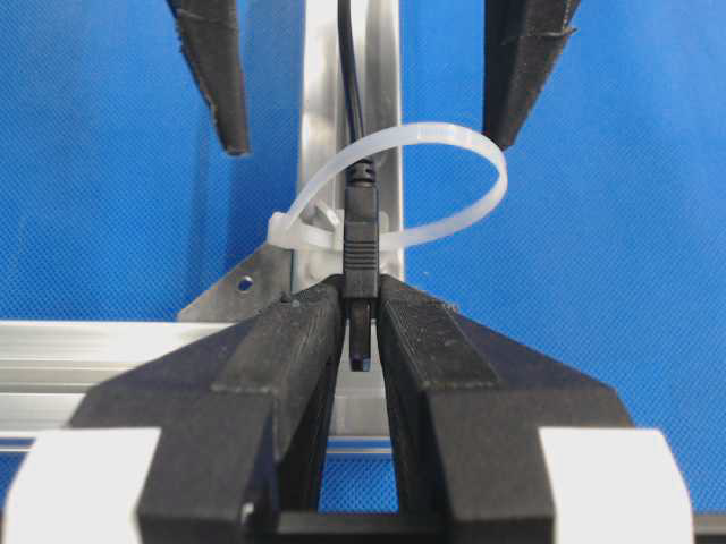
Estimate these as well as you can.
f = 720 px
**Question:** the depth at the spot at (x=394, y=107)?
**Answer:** 205 mm

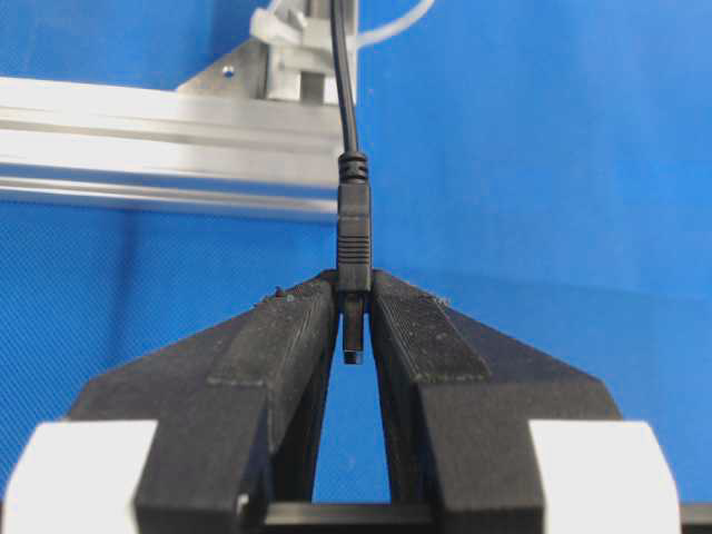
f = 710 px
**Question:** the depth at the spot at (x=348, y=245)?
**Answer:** 152 mm

